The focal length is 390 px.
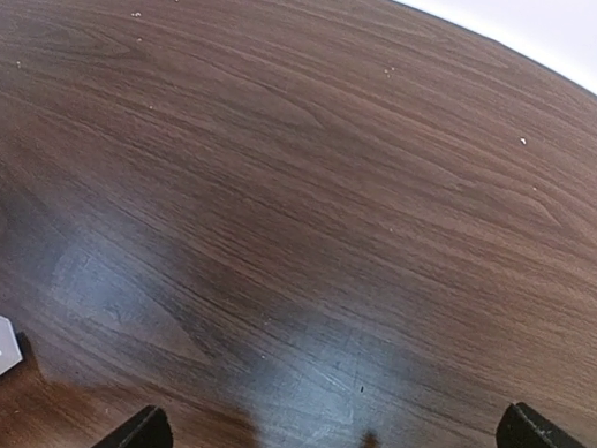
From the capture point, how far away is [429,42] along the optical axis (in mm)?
364

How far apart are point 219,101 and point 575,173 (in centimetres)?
31.8

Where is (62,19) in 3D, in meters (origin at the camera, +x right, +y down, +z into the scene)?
(-0.283, -0.239, 0.362)

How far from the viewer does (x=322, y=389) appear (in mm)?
198

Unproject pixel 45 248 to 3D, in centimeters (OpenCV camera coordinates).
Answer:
(-17.1, 1.6, 22.7)

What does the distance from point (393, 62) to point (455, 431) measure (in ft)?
1.015

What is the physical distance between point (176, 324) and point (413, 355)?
0.136m

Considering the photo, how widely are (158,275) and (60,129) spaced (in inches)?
6.51

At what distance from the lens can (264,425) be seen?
7.34 inches

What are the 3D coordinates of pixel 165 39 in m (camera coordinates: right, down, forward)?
(-0.132, -0.178, 0.339)

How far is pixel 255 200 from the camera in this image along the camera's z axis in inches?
9.98

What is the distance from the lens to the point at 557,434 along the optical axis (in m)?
0.065

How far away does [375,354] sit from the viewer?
0.209 meters

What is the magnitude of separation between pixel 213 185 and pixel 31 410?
187mm

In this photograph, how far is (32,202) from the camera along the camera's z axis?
0.243 m

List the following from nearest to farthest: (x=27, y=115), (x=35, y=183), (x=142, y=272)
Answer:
(x=142, y=272) → (x=35, y=183) → (x=27, y=115)

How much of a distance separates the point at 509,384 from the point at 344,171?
0.591 feet

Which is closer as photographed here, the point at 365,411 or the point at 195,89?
the point at 365,411

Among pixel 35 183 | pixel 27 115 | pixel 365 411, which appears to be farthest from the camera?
pixel 27 115

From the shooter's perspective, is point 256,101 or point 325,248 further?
point 256,101

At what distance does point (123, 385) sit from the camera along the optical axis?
0.625 ft

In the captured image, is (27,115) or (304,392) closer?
(304,392)

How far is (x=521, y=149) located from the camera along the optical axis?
0.297 meters
